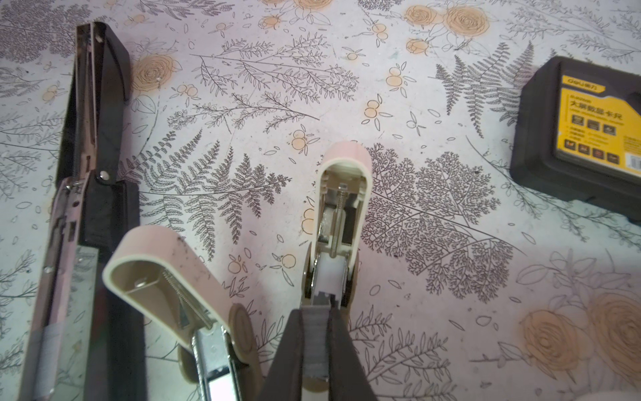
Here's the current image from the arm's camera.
Does the floral tabletop at column 433, row 104 appear closer to the camera than the small pink-and-cream plastic stapler at column 341, row 209 in this picture?
Answer: nope
I want to know how far the long black metal stapler at column 104, row 114 is from the camera. Roughly is fine. Write numbers in words.
Answer: one hundred fifty-seven millimetres
Where along the depth axis is the spot at pixel column 156, row 14, counting from the camera? Roughly is fine. Write numbers in words.
Answer: two hundred thirty millimetres
Check which of the spot at pixel column 185, row 33 and the spot at pixel column 50, row 197 is farther from the camera.
Answer: the spot at pixel column 185, row 33
Could you estimate how far the spot at pixel column 405, row 21 is from the camera? Roughly is fine. Write numbers in words.
Answer: two hundred eleven millimetres
